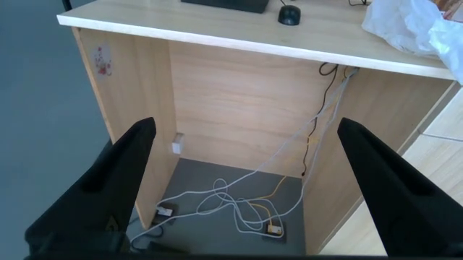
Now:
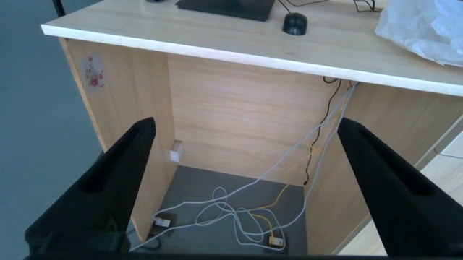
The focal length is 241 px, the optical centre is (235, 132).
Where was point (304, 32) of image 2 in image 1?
[297, 23]
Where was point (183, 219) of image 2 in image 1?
[185, 208]
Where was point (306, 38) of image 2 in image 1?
[300, 28]
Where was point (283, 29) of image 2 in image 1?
[279, 20]
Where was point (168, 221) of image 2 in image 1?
[170, 210]
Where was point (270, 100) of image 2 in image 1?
[268, 93]
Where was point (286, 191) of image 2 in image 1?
[284, 182]
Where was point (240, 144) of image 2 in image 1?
[239, 136]
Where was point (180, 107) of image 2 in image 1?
[181, 100]
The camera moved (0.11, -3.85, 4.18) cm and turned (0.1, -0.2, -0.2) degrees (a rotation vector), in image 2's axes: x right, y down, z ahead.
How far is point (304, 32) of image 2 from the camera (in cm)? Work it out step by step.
Match in image 1: (297, 23)
Lens distortion: small
Corrected for the turn = (297, 23) rotated by (-0.1, 0.2, 0.2) degrees = (298, 24)
Disparity in y = 24 - 32 = -8 px, too small to triangulate
Depth by eye: about 51.8 cm
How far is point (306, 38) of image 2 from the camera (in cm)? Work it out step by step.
Match in image 1: (300, 28)
Lens distortion: small
Corrected for the turn = (300, 28) rotated by (-0.1, 0.2, 0.2) degrees = (301, 29)
Disparity in y = 29 - 38 = -9 px, too small to triangulate
Depth by eye: about 50.3 cm
